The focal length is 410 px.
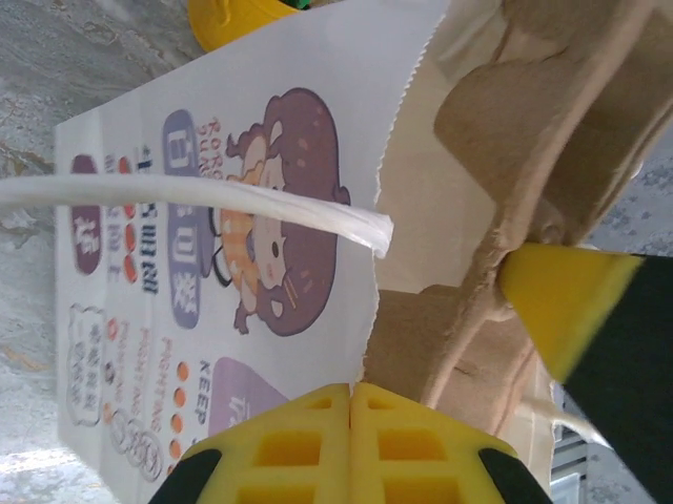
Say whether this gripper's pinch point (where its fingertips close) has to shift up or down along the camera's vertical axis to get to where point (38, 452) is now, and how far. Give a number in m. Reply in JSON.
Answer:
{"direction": "down", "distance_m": 0.109}

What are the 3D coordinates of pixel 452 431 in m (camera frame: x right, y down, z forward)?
(0.019, 0.030, 0.069)

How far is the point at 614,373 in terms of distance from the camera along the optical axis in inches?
3.51

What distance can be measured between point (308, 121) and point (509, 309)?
82mm

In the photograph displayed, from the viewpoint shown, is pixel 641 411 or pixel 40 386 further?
pixel 40 386

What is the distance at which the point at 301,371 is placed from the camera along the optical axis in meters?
0.116

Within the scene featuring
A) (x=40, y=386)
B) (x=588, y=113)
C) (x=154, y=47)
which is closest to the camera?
(x=588, y=113)

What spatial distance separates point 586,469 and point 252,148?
2.710 feet

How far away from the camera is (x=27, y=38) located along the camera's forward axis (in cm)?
29.3

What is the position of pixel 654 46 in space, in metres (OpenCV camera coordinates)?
(0.111, -0.073, 0.144)

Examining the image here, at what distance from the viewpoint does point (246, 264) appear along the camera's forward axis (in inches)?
5.28

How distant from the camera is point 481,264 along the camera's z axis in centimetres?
11.1

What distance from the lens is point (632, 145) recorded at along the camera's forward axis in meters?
0.146

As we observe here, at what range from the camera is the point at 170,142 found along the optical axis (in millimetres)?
165

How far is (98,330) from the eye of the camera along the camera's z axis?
23.1 cm

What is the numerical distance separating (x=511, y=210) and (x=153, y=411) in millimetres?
170

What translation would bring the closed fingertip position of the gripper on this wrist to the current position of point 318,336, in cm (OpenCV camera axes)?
(-0.8, -1.2, 1.9)

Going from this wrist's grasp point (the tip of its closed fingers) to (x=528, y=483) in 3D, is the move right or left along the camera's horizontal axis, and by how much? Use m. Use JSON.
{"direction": "right", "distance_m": 0.024}

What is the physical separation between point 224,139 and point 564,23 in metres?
0.106

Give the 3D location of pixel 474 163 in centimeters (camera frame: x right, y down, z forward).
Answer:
(4.0, -2.7, 12.2)

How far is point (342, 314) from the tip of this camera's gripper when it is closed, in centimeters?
2.3

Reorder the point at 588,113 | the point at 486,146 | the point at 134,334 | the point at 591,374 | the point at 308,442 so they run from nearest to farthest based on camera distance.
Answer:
the point at 308,442 → the point at 591,374 → the point at 486,146 → the point at 588,113 → the point at 134,334

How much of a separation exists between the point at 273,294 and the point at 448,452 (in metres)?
0.074

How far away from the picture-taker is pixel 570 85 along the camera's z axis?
10.0 cm

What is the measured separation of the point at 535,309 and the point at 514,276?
0.58 inches

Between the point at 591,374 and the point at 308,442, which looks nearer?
the point at 308,442

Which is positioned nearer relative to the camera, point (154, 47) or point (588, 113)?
point (588, 113)
